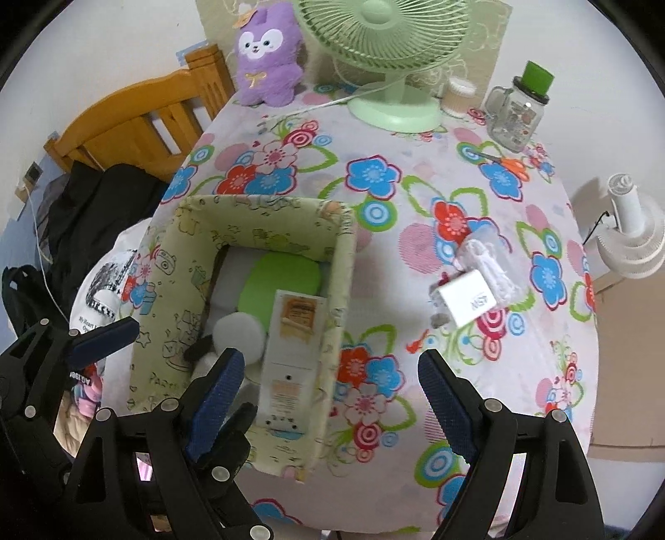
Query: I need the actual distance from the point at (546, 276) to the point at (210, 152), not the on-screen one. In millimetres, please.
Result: Close to 555 mm.
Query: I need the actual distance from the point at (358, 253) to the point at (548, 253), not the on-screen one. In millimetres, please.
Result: Close to 289 mm.
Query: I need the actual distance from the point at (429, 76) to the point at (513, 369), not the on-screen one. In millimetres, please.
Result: Close to 545 mm.
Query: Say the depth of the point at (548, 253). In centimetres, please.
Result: Roughly 27 cm.
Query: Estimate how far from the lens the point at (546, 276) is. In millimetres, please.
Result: Its depth is about 260 mm.
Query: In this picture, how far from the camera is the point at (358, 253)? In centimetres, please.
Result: 28 cm.
